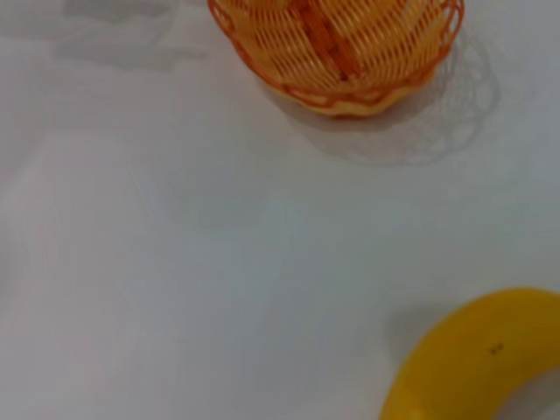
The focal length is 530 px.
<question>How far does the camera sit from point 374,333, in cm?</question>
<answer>23.2 centimeters</answer>
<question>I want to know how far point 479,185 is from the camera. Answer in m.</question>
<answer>0.263 meters</answer>
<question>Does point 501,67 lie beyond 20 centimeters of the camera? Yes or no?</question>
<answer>yes</answer>
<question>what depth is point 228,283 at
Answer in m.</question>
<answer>0.253 meters</answer>
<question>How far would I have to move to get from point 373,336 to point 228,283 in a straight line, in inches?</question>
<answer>2.8 inches</answer>
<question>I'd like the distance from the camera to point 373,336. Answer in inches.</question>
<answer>9.1 inches</answer>
